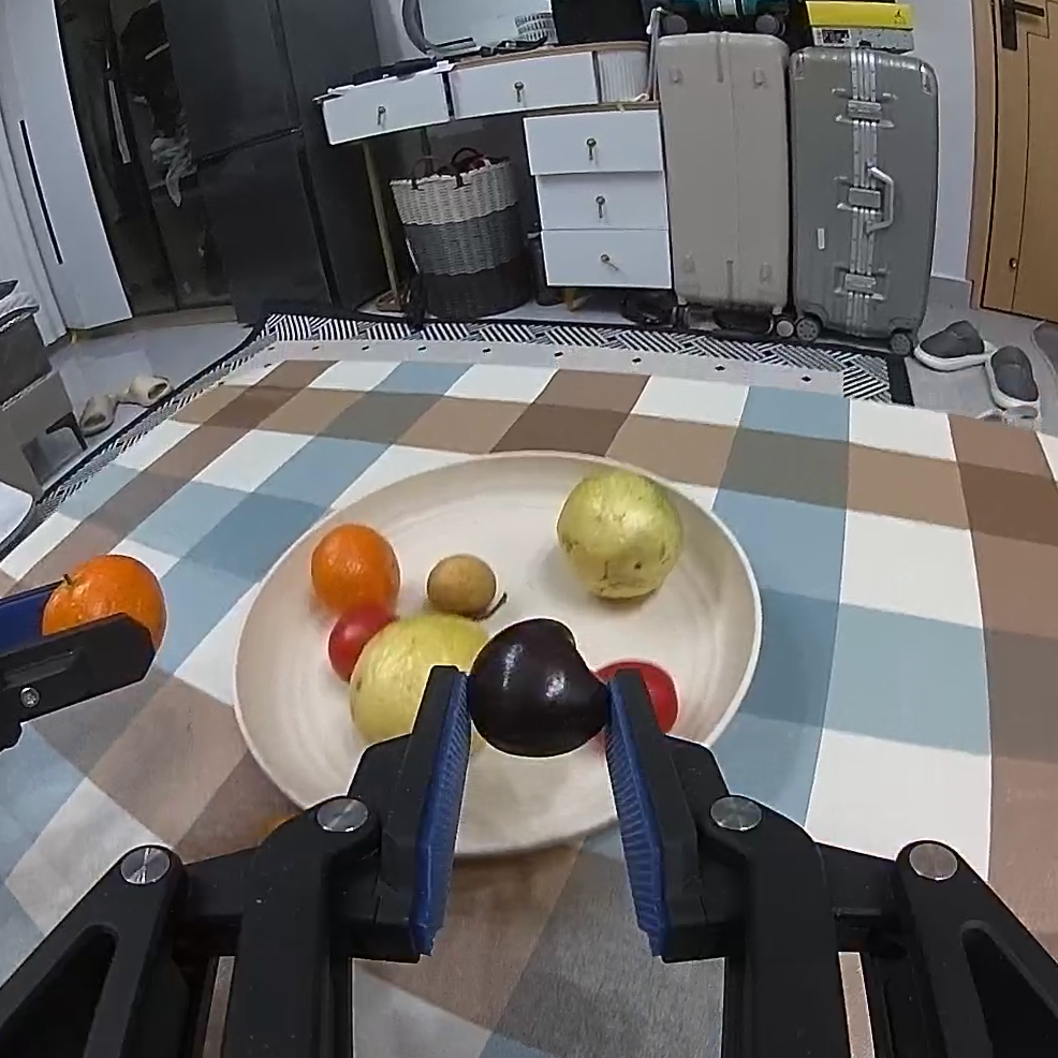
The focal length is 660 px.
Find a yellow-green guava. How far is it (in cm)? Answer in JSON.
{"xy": [619, 535], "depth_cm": 24.4}
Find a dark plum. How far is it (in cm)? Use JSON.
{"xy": [539, 688], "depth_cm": 11.8}
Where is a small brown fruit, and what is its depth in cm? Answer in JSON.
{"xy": [461, 586], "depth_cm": 26.3}
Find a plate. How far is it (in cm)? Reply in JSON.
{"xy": [719, 584], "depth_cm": 25.8}
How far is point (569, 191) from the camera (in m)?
1.596
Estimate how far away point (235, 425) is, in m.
0.474
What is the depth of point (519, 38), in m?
1.526
